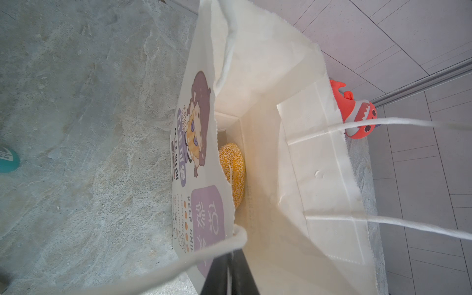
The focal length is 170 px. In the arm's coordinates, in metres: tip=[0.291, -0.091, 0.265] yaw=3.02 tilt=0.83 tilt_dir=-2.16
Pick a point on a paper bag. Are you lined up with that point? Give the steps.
Paper bag: at (274, 102)
Where the gripper would land, going straight down: (205, 235)
Offset right in the picture ≈ 0.107 m
Offset up in the picture ≈ 0.150 m
Picture right, in the arm's axes = (cos(yaw), sin(yaw)) = (cos(3.02), sin(3.02)) = (-0.993, 0.121)
Picture up, in the arm's axes = (-sin(yaw), cos(yaw)) = (-0.121, -0.993)
Move = offset right · picture right + offset up · picture up = 0.107 · (-0.993, 0.121) + 0.150 · (-0.121, -0.993) = (-0.124, -0.136) m
Target = tip + move = (0.291, -0.091) + (-0.124, -0.136) = (0.167, -0.227) m
Distance to move = √((-0.124)² + (-0.136)²) = 0.184 m
Lined up (within 0.02 m)? 0.184 ≥ 0.02, so no
